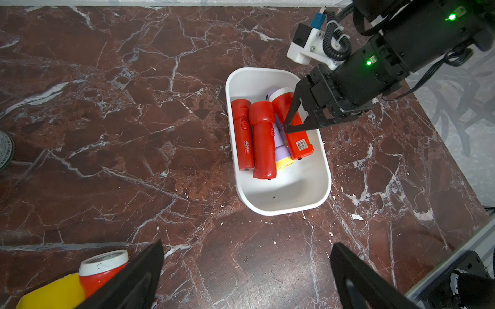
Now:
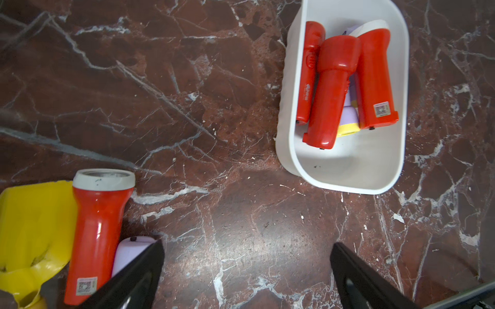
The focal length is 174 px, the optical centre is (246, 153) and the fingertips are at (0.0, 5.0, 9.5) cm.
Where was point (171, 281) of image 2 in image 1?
out of view
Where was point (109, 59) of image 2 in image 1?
[96, 167]
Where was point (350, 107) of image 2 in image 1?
[282, 146]
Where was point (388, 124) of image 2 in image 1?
[309, 154]
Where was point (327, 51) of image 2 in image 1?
[252, 113]
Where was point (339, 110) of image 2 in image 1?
[272, 152]
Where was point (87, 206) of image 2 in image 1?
[92, 289]
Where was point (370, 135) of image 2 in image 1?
[308, 159]
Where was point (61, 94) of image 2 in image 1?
[62, 205]
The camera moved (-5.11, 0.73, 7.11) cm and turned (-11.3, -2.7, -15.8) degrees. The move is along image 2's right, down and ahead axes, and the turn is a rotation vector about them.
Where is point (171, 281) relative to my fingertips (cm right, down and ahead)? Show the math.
Same point in image 1: out of view, so can't triangulate
Depth ≈ 20.6 cm
Right of the camera ≈ -8.9 cm
Down from the camera ≈ 14.3 cm
Offset = (right, down, depth) - fingertips = (-8.9, 14.3, 20.6) - (0.0, 5.0, 9.5) = (-8.9, 9.3, 11.1) cm
Would closing now pinch that exact spot? no
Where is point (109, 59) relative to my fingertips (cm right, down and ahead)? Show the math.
Same point in image 1: (96, 167)
Lens distortion: small, but non-square pixels can throw off triangulation
Depth ≈ 20.2 cm
Right of the camera ≈ -15.9 cm
Down from the camera ≈ -10.3 cm
Offset = (right, down, depth) - fingertips = (-15.9, -10.3, 20.2) - (0.0, 5.0, 9.5) = (-15.9, -15.3, 10.7) cm
Would closing now pinch that exact spot? no
